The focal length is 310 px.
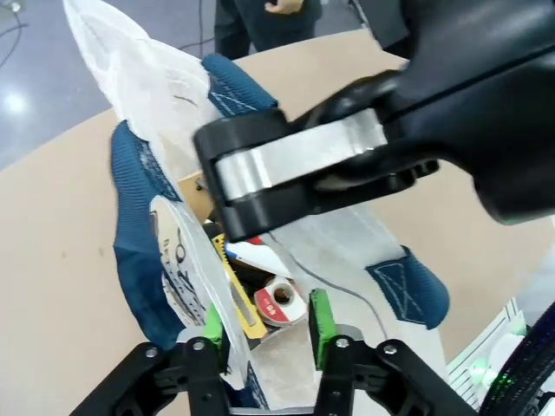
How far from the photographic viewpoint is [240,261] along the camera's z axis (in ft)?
1.274

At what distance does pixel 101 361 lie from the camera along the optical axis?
0.336 meters

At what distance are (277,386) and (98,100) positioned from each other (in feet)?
4.860

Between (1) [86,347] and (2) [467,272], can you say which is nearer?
(1) [86,347]

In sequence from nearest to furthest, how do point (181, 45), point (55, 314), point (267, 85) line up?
point (55, 314) → point (267, 85) → point (181, 45)

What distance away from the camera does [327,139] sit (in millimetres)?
72

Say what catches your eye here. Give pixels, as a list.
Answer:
- yellow strip [236,284]
- white tube [256,253]
- brown cardboard pack [195,185]

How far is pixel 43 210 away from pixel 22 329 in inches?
6.98

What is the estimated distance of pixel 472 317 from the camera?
44.6 centimetres

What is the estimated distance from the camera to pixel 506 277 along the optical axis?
47.7 cm

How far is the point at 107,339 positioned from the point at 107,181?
211 millimetres

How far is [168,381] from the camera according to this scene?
94mm

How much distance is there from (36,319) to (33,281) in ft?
0.176

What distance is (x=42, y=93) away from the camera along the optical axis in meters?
1.237

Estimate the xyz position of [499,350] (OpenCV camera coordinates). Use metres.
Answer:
(0.565, 0.353, 0.604)

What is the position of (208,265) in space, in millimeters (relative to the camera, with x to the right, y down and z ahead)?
(-28, 22, 125)

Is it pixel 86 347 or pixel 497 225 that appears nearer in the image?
pixel 86 347

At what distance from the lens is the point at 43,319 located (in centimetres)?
32.9
